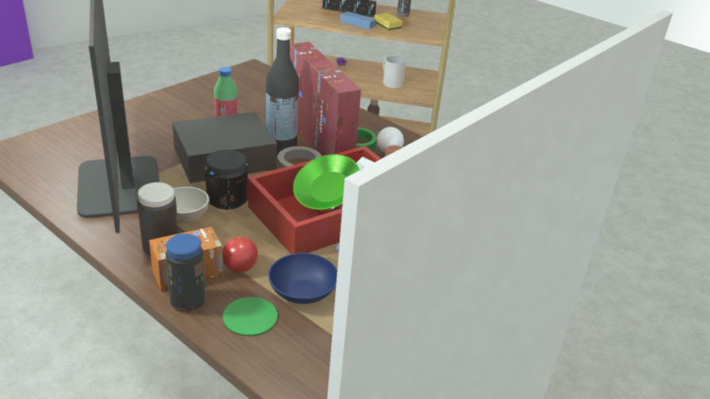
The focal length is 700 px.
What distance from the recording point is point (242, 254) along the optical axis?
1.286 m

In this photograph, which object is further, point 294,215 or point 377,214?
point 294,215

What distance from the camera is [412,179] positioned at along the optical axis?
81.1cm

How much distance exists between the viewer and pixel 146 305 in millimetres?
1244

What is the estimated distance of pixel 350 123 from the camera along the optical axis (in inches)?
62.69

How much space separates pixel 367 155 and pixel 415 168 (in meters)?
0.791

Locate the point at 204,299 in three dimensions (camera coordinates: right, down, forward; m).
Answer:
(-0.267, 0.178, 1.239)

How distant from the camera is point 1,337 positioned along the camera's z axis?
2.281 meters

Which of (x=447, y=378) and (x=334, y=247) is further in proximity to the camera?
(x=334, y=247)

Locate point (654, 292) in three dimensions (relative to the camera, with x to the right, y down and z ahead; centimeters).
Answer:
(117.0, 36.4, 272.8)

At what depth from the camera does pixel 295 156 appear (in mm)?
1688

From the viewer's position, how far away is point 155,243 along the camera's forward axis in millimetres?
1261

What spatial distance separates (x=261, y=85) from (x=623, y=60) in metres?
1.097

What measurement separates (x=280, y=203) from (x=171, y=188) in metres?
0.284

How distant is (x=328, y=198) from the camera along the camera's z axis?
1451mm

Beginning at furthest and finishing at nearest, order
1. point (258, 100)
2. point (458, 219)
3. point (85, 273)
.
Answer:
point (85, 273)
point (258, 100)
point (458, 219)

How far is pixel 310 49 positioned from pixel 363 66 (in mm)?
930
